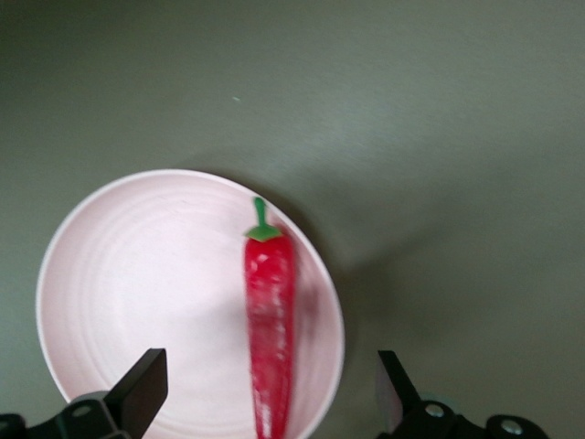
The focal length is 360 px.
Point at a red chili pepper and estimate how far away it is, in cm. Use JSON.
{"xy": [269, 253], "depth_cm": 19.4}
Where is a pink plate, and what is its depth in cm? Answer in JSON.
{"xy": [141, 270], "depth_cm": 23.7}
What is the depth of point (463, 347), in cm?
21.6
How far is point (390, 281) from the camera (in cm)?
21.8
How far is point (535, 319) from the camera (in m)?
0.208
